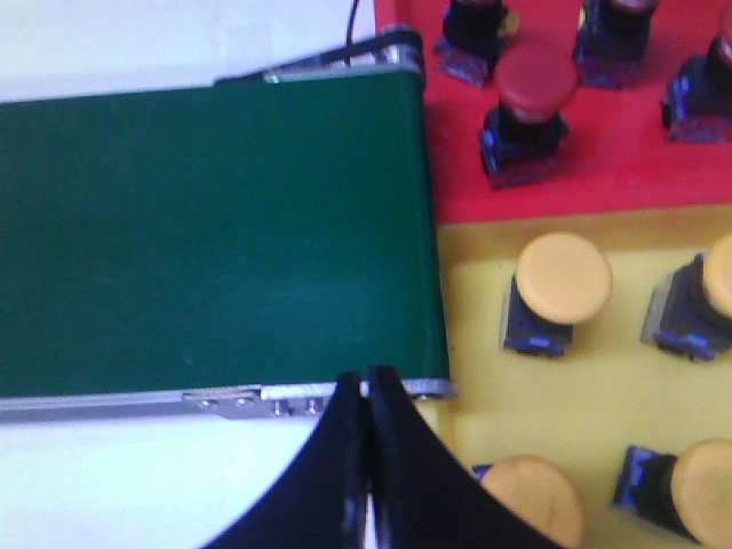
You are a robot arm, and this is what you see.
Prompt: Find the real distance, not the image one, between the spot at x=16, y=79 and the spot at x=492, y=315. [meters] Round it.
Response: I get 0.35 m.

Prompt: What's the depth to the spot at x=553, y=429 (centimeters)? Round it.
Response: Roughly 28 cm from the viewpoint.

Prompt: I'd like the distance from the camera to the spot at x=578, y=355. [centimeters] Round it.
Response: 29 cm, roughly.

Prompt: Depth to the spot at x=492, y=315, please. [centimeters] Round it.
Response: Its depth is about 30 cm.

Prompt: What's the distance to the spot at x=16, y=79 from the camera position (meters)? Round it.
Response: Its depth is about 0.39 m.

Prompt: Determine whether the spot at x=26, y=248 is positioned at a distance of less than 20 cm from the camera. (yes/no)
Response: No.

